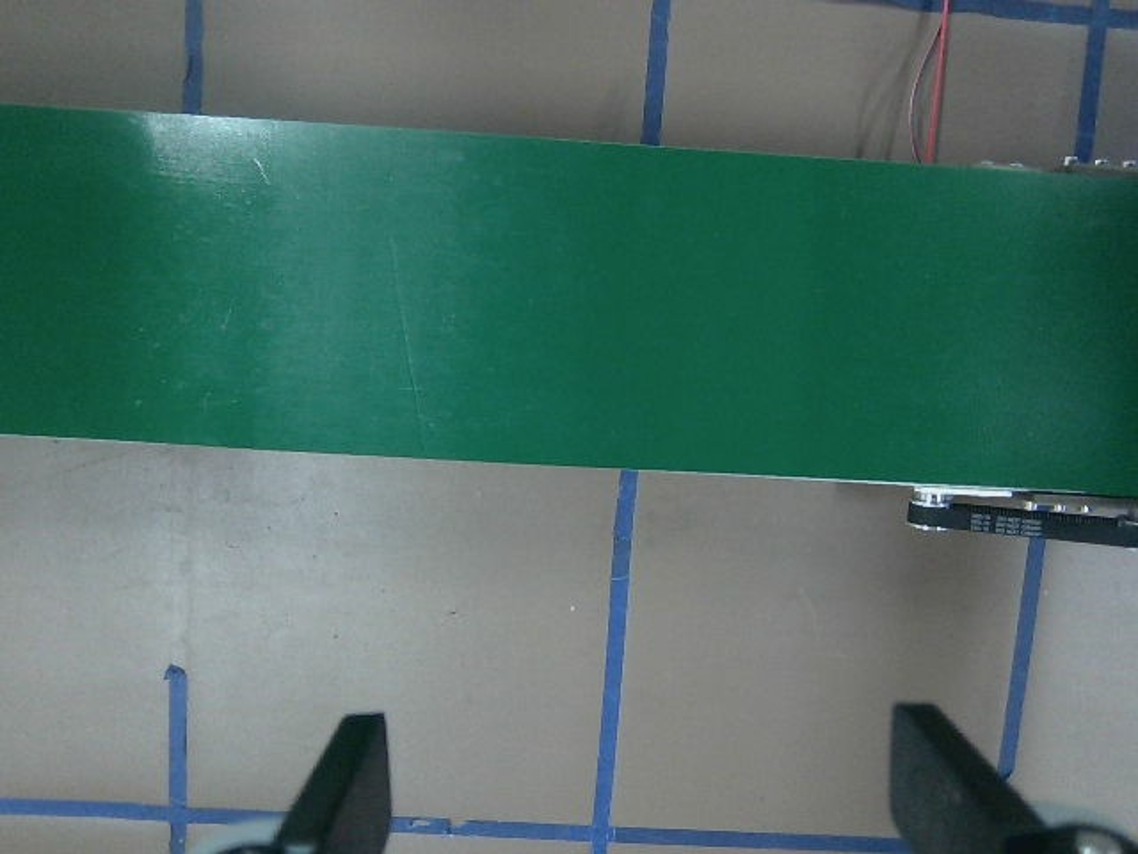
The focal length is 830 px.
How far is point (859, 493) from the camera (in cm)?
46.7
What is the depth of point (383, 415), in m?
0.382
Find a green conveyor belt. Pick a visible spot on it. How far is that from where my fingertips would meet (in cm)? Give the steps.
Where the fingertips would meet: at (633, 725), depth ~ 16.0 cm
Green conveyor belt: at (239, 283), depth ~ 37.4 cm
Ahead = object depth - fingertip depth = 37.4 - 16.0 = 21.4 cm
Right of the fingertips ~ -16.3 cm
Down from the fingertips ~ -12.3 cm
Straight-line distance = sqrt(ahead**2 + right**2 + down**2) = sqrt(21.4**2 + (-16.3)**2 + (-12.3)**2) = 29.6 cm
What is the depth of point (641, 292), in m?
0.379
